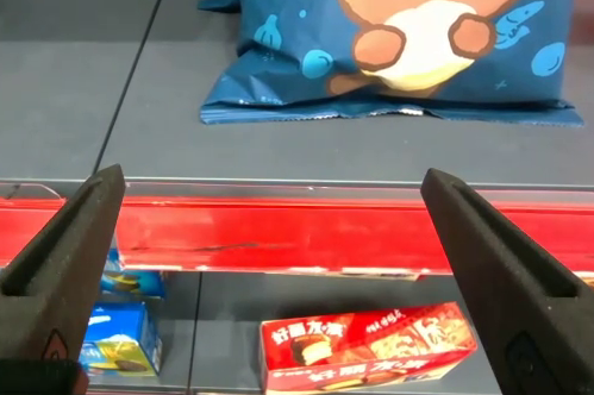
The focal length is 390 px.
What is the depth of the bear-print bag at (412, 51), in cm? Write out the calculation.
True span: about 16.2 cm
Endpoints: (238, 51), (564, 51)
Span in pixels = 564 - 238 = 326 px
Depth = focal length * true span / span in pixels = 390 * 16.2 / 326 = 19.4 cm
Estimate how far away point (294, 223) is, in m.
0.190
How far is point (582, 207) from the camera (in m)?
0.181
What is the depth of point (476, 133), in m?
0.213
